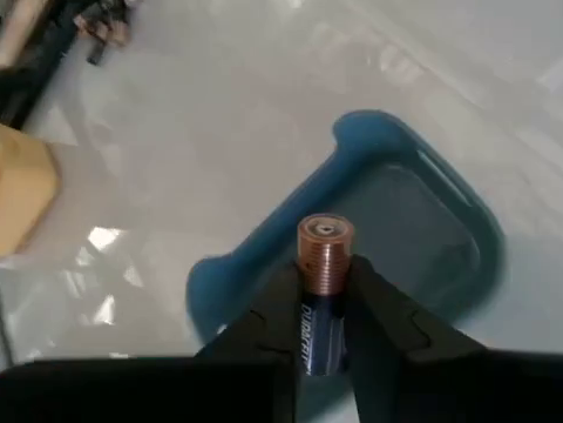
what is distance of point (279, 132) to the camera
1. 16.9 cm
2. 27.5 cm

2. 27.5 cm

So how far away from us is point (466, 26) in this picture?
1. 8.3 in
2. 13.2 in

1. 8.3 in

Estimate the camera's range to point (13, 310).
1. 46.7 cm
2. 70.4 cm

1. 46.7 cm

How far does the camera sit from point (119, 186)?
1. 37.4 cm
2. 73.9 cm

1. 37.4 cm

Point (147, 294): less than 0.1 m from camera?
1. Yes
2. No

2. No

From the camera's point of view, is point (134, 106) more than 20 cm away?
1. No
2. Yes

2. Yes

